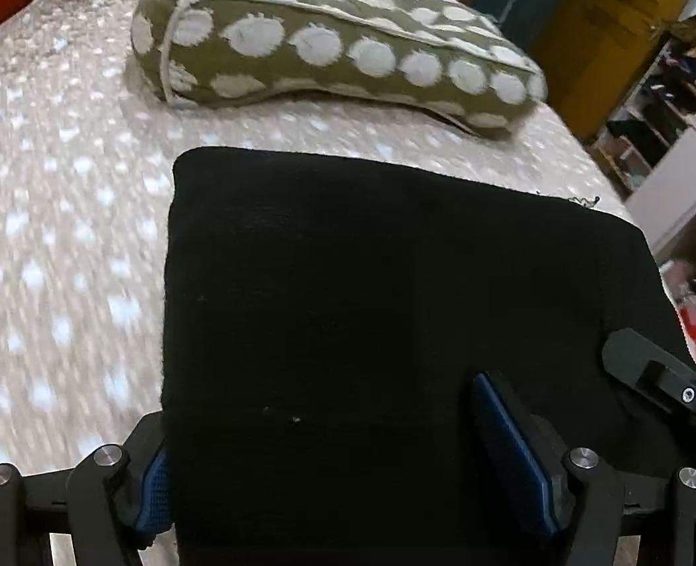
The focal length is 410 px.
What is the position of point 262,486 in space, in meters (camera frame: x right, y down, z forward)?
(-0.016, 0.039, 0.070)

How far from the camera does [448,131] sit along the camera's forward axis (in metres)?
0.389

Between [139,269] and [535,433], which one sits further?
[139,269]

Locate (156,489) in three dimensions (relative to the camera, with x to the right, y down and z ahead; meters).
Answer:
(-0.037, 0.040, 0.065)

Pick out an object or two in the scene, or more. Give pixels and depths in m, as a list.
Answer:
- bed [4, 266]: 0.162 m
- black pants [389, 371]: 0.098 m

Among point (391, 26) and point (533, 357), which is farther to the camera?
point (391, 26)

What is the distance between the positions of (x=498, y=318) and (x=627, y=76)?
275.3cm

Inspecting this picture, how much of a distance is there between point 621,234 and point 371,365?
141mm

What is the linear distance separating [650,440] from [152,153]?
1.038 feet

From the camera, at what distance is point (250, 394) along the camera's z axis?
0.265ft

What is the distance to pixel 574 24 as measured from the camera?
7.605 feet

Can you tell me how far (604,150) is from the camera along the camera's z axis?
200.9cm

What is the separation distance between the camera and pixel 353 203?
0.117 meters

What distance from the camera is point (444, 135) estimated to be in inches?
14.84

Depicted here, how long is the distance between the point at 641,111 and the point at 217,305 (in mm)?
2470

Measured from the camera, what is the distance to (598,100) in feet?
6.985

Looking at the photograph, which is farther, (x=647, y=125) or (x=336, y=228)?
(x=647, y=125)

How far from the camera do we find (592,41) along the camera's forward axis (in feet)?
7.031
